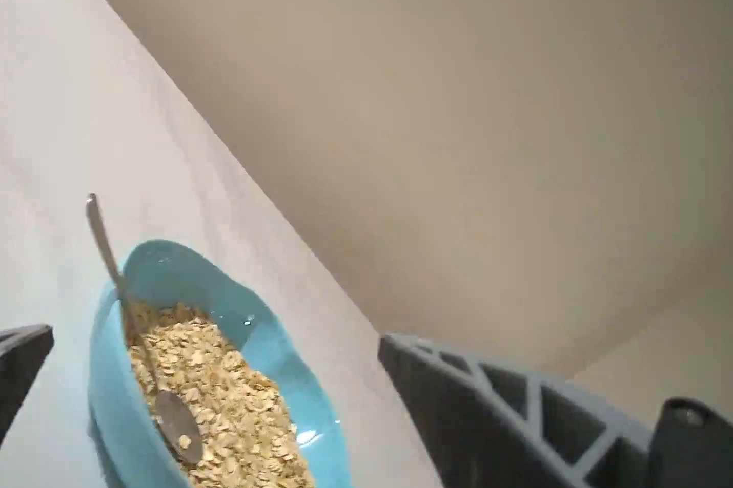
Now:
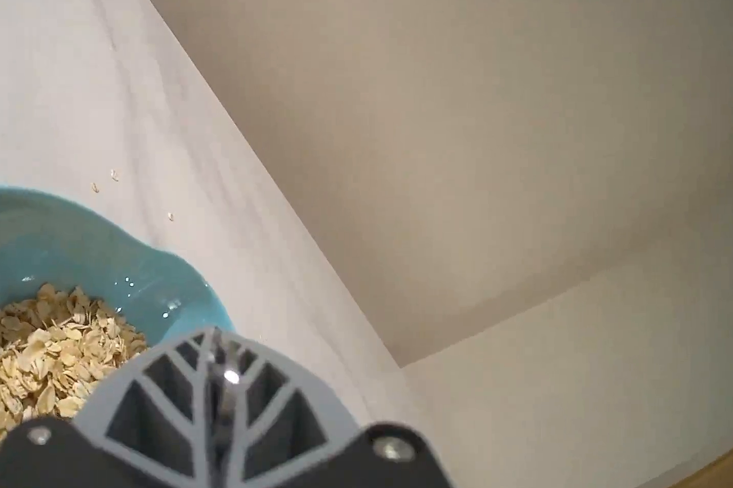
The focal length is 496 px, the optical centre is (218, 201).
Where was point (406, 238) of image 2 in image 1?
[452, 311]
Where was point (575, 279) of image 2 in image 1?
[621, 338]
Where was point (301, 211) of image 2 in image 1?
[351, 292]
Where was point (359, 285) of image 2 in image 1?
hidden
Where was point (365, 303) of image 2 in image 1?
hidden
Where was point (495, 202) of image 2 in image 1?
[531, 270]
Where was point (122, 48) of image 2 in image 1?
[195, 165]
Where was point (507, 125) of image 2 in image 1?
[528, 199]
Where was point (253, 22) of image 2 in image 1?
[293, 133]
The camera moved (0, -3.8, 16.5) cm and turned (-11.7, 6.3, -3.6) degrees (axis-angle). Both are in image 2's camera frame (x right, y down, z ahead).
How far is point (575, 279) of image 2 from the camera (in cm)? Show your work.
Same point in image 1: (621, 338)
Lens distortion: too large to triangulate
Depth: about 127.0 cm
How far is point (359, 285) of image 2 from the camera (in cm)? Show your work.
Same point in image 1: hidden, so can't triangulate
Depth: about 126.9 cm
